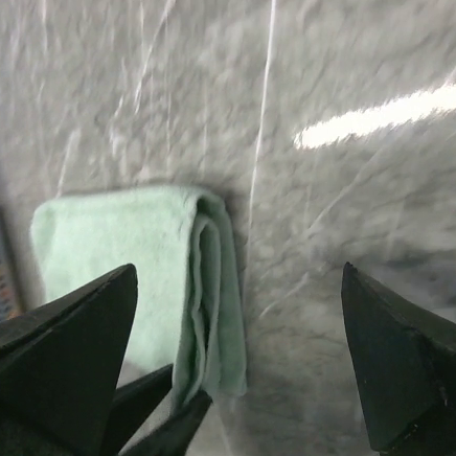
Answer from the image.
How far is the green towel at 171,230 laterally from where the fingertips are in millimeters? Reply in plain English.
It comes to 41 millimetres to the left.
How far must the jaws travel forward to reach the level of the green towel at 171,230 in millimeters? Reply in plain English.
Approx. 66 millimetres.
